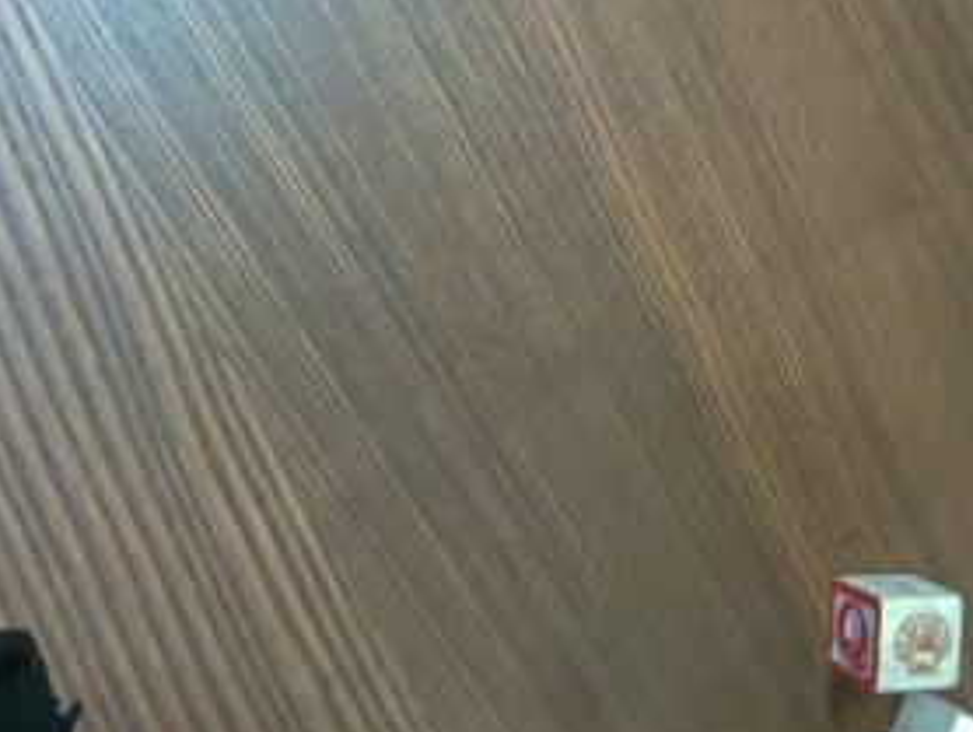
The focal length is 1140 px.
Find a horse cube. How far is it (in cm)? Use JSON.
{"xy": [901, 618], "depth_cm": 35.0}
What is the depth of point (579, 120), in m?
0.347
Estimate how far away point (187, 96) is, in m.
0.309
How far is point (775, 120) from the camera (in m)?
0.371
